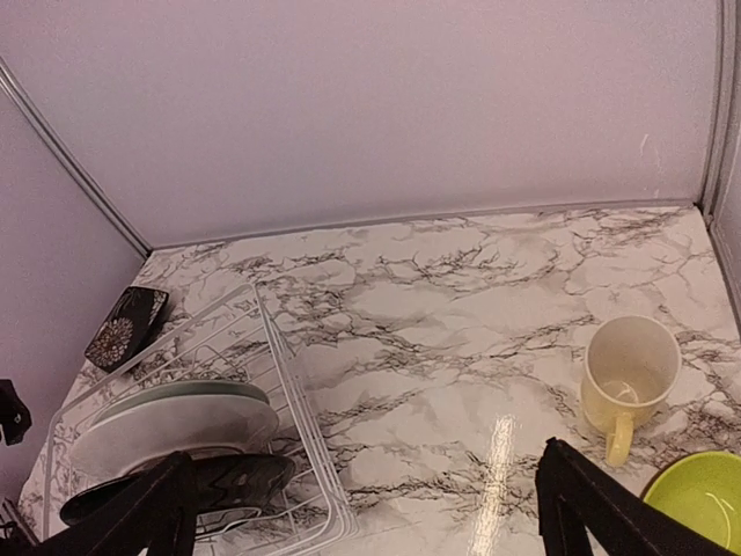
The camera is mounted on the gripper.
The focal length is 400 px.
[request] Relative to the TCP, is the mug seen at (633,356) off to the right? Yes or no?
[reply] Yes
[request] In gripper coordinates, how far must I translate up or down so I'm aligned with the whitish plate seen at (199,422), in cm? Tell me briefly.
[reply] The gripper should go 14.5 centimeters down.
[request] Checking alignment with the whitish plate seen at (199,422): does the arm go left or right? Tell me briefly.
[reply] Should be left.
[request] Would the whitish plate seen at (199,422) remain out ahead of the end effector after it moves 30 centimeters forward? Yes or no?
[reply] No
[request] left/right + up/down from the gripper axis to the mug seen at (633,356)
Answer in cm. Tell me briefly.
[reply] Move the gripper 23.8 centimeters right and 10.1 centimeters down.
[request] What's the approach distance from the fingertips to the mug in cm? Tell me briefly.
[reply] 16.5 centimeters ahead.
